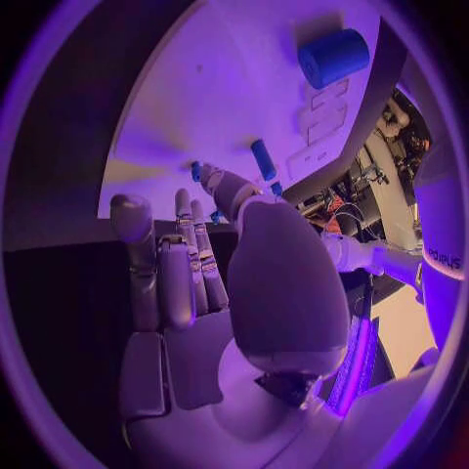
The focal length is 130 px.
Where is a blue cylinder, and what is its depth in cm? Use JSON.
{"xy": [266, 165], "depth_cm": 13.0}
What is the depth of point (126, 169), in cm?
9.5
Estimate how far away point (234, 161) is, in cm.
16.4
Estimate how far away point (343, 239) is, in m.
0.351
